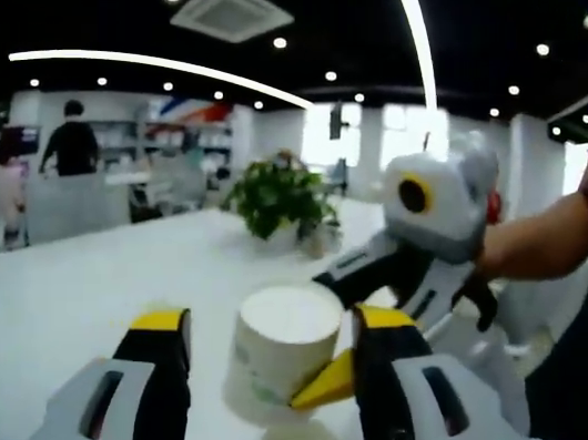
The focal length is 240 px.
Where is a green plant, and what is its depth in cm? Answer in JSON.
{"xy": [276, 195], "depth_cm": 73.3}
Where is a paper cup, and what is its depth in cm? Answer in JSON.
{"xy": [289, 323], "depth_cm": 9.6}
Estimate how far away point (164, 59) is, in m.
2.889
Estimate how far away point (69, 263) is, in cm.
57.6
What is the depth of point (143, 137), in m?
4.588
